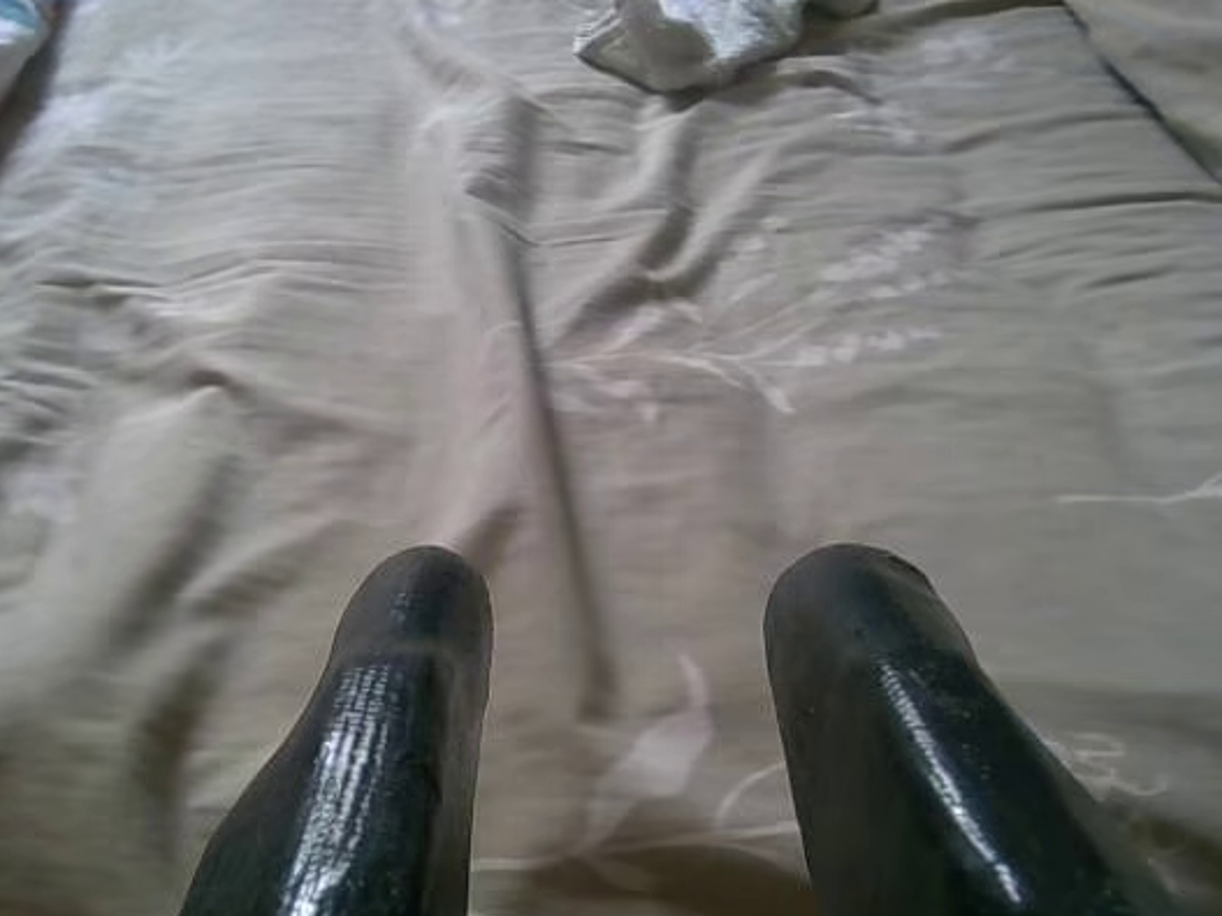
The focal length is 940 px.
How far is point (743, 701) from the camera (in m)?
0.273
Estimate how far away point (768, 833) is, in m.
0.248
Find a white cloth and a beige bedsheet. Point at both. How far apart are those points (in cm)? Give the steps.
White cloth: at (659, 45), depth: about 51.4 cm
Beige bedsheet: at (293, 291), depth: about 41.8 cm
Difference in the image plane: about 23.9 cm
Depth difference = 51.4 - 41.8 = 9.6 cm
Distance = sqrt(difference in the image plane^2 + depth difference^2) = sqrt(23.9^2 + 9.6^2) = 25.8 cm
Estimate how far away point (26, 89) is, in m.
0.550
